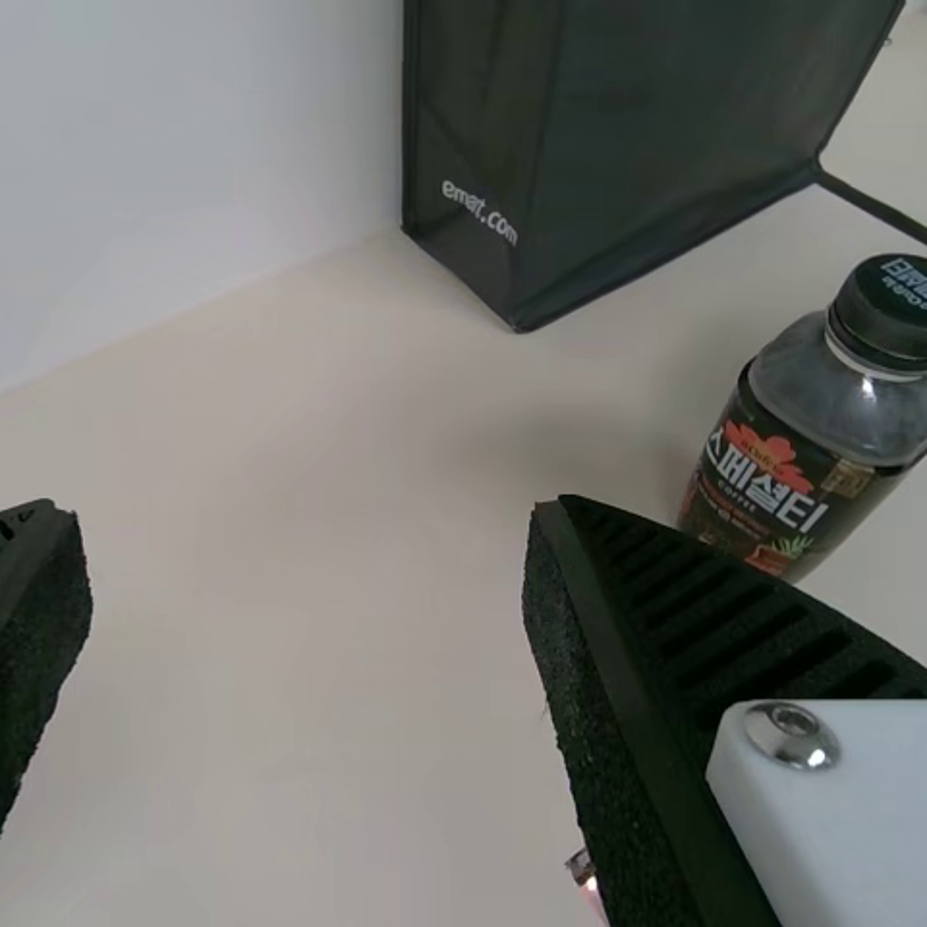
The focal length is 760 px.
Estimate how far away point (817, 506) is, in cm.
28.5
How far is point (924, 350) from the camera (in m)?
0.241
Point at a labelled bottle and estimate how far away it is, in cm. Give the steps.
Pixel: (804, 435)
Edges: (767, 346), (900, 479)
Apparent size = sqrt((900 - 767)**2 + (479 - 346)**2) = 188 px
Physical size ~ 6.6 cm
Distance from the camera = focal length * physical size / apparent size = 760 * 6.6 / 188 = 26.7 cm
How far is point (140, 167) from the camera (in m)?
0.407
